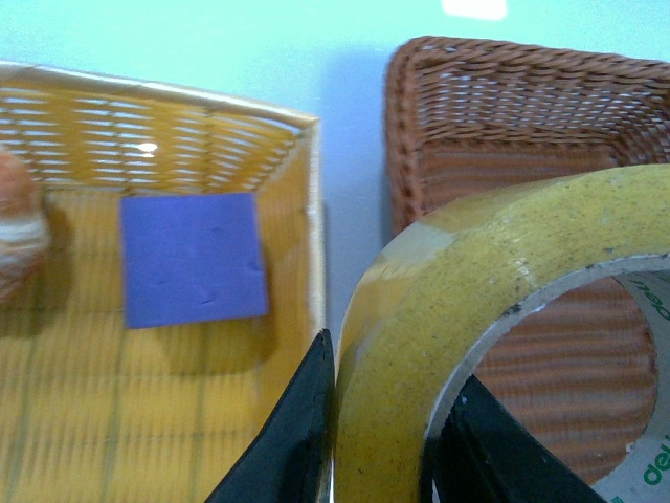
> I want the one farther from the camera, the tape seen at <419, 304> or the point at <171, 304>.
The point at <171, 304> is the farther one.
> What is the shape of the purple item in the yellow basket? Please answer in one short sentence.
The purple item appears roughly square.
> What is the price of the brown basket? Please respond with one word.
Unknown
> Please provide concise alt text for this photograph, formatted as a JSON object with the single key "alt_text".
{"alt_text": "A gripper holding a yellowish ring-shaped roll above a brown basket, beside a yellow basket containing a purple item."}
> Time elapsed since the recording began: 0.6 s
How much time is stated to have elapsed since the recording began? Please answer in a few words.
0.6 seconds
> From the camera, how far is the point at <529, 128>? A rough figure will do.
12 in.
